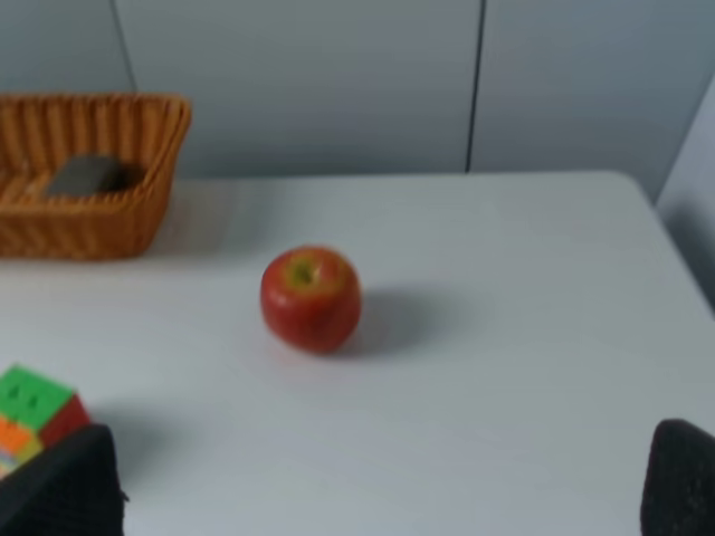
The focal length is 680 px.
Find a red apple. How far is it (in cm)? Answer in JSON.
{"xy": [310, 298], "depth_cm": 48.5}
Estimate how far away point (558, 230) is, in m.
0.651
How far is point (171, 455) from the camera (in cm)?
46.2
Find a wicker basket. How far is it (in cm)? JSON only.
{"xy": [85, 173], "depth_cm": 66.2}
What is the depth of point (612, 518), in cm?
43.2
